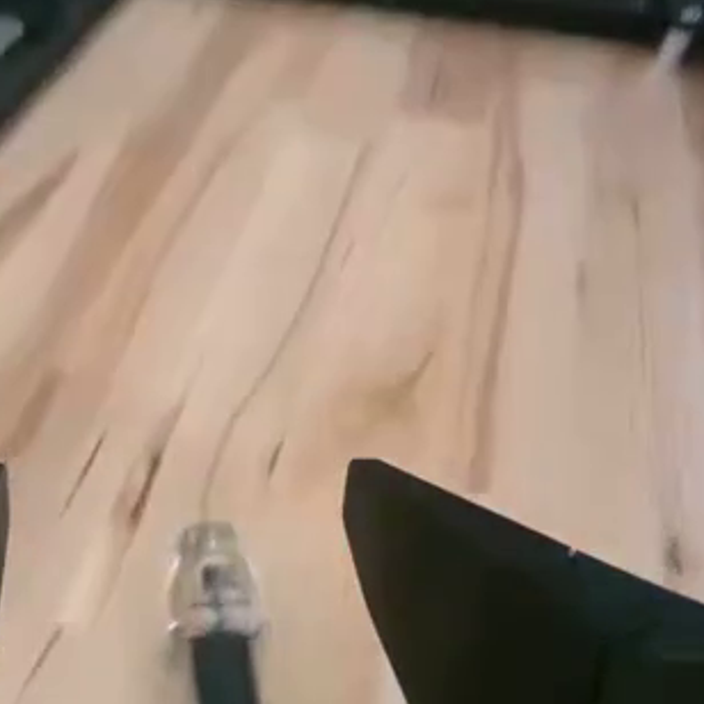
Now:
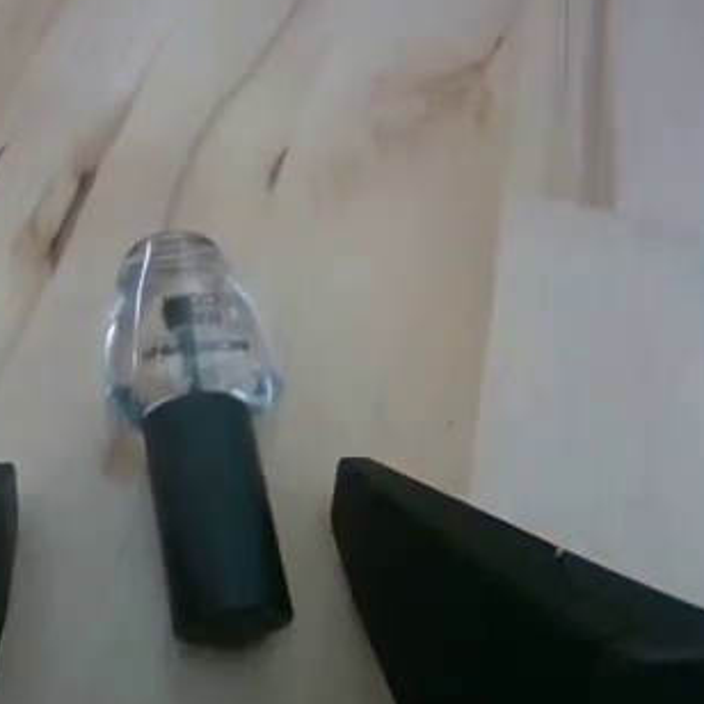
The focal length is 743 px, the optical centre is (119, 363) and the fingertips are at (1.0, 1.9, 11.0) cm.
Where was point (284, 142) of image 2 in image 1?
[280, 439]
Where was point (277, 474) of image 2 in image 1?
[265, 677]
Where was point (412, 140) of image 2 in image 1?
[361, 440]
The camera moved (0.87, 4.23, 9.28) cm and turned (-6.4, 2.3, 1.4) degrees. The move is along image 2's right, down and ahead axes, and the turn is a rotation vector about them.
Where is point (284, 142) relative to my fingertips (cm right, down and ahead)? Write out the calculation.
In image 1: (280, 439)
Lens distortion: small
Without the rotation = (280, 439) rotated by (6.4, -2.3, -1.4) degrees = (249, 352)
Disparity in y = 352 - 142 = 210 px
Pixels from centre = 352 - 363 = -11 px
Depth = (focal length × move down - pixels from centre × move ahead) / disparity = (743 × 4.23 - (-11) × 9.28) / 210 = (3142.89 - (-102.08)) / 210 = 3244.97 / 210 = 15.5 cm
Right of the camera = (x - centre x) × depth / focal length = (284 - 119) × 15.5 / 743 = 3.4 cm
Down from the camera = (y - centre y) × depth / focal length = (142 - 363) × 15.5 / 743 = -4.6 cm
Offset = (right, down, depth) - fingertips = (3.4, -4.6, 15.5) - (1.0, 1.9, 11.0) = (2.4, -6.5, 4.5) cm
Would closing now pinch that exact spot? no
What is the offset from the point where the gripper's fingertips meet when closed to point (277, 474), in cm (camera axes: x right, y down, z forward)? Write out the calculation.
In image 1: (265, 677)
Lens distortion: small
Without the rotation = (265, 677) rotated by (6.4, -2.3, -1.4) degrees = (235, 578)
Disparity in y = 578 - 474 = 104 px
Pixels from centre = 578 - 363 = 215 px
Depth = (focal length × move down - pixels from centre × move ahead) / disparity = (743 × 4.23 - 215 × 9.28) / 104 = (3142.89 - 1995.2) / 104 = 1147.69 / 104 = 11.0 cm
Right of the camera = (x - centre x) × depth / focal length = (277 - 119) × 11.0 / 743 = 2.3 cm
Down from the camera = (y - centre y) × depth / focal length = (474 - 363) × 11.0 / 743 = 1.6 cm
Offset = (right, down, depth) - fingertips = (2.3, 1.6, 11.0) - (1.0, 1.9, 11.0) = (1.3, -0.3, 0.0) cm
Would closing now pinch that exact spot? yes
